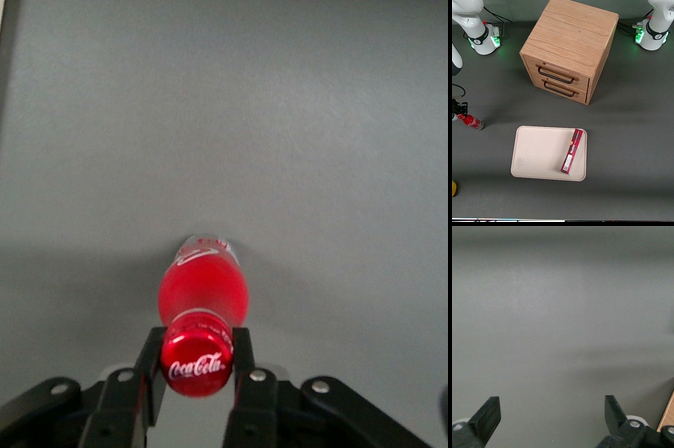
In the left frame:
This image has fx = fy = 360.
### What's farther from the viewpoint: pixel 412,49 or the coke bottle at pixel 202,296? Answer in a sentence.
Comparing how far pixel 412,49 and the coke bottle at pixel 202,296 are from the camera, the farther is pixel 412,49.

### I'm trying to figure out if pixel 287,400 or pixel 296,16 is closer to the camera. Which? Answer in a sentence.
From the camera's viewpoint, the closer of pixel 287,400 and pixel 296,16 is pixel 287,400.

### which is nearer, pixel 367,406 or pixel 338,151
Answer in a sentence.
Of pixel 367,406 and pixel 338,151, the one in front from the camera's view is pixel 367,406.

